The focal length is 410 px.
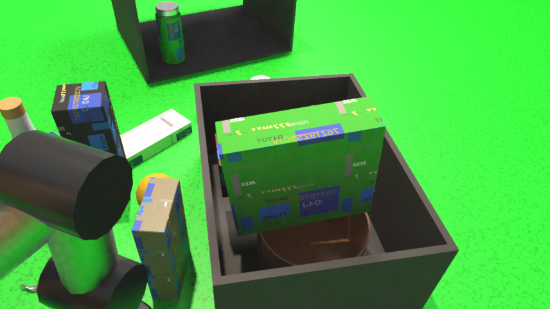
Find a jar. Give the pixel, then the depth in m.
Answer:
(169, 32), 1.013 m

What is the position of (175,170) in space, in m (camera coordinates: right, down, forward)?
(-0.196, 0.032, 0.814)

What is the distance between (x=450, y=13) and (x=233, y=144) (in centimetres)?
123.6

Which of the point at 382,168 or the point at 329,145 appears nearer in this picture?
the point at 329,145

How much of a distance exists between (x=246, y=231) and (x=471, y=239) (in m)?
0.412

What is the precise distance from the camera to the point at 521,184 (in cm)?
83.7

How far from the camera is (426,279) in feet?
1.795

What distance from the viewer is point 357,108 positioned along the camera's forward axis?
1.687 ft

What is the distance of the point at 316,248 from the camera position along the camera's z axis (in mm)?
692

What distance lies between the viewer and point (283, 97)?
787 millimetres

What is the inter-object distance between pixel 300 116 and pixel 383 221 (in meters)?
0.283

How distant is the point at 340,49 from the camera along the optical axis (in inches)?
47.25

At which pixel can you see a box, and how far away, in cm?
(301, 164), 51.0 cm

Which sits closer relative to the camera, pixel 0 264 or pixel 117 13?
pixel 0 264

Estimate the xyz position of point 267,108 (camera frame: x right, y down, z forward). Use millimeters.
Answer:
(-14, -89, 796)

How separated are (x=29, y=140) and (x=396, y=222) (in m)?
0.510

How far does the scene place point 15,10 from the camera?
1.275 metres

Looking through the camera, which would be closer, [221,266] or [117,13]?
[221,266]

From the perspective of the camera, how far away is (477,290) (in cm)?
65.9
